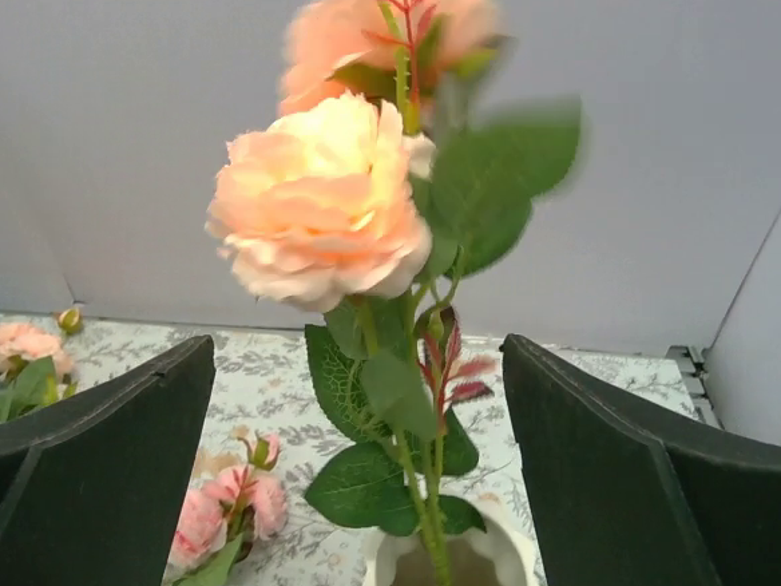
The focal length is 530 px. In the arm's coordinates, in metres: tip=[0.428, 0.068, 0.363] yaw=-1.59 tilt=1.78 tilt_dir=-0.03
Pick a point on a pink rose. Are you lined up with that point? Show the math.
Pink rose: pixel (314, 213)
Where the gripper would land if lowered vertically: (371, 508)
Offset right in the image ~ -0.009 m
Offset up in the image ~ 0.014 m
Image right, in the arm's axes = (cos(yaw), sin(yaw)) = (cos(-1.59), sin(-1.59)) = (-0.019, -1.000)
Image up, in the arm's axes = (-sin(yaw), cos(yaw)) = (1.000, -0.019)
Move = offset right * image right + offset up * image up = -0.009 * (-0.019, -1.000) + 0.014 * (1.000, -0.019) = (0.014, 0.009) m
Goal = tip + move = (0.428, 0.068) + (0.014, 0.009) = (0.442, 0.077) m
Length of the move = sqrt(0.014**2 + 0.009**2) = 0.017 m
Lined up (within 0.02 m)? 0.017 < 0.02, so yes
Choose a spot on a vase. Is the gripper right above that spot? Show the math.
Vase: pixel (492, 561)
Where the gripper would land if lowered vertically: (371, 508)
Offset right in the image ~ 0.050 m
Offset up in the image ~ -0.003 m
Image right, in the arm's axes = (cos(yaw), sin(yaw)) = (cos(-1.59), sin(-1.59)) = (-0.019, -1.000)
Image up, in the arm's axes = (-sin(yaw), cos(yaw)) = (1.000, -0.019)
Move = offset right * image right + offset up * image up = 0.050 * (-0.019, -1.000) + (-0.003) * (1.000, -0.019) = (-0.004, -0.050) m
Goal = tip + move = (0.428, 0.068) + (-0.004, -0.050) = (0.424, 0.018) m
Length of the move = sqrt((-0.004)**2 + (-0.050)**2) = 0.050 m
Lined up (within 0.02 m)? 0.050 >= 0.02, so no
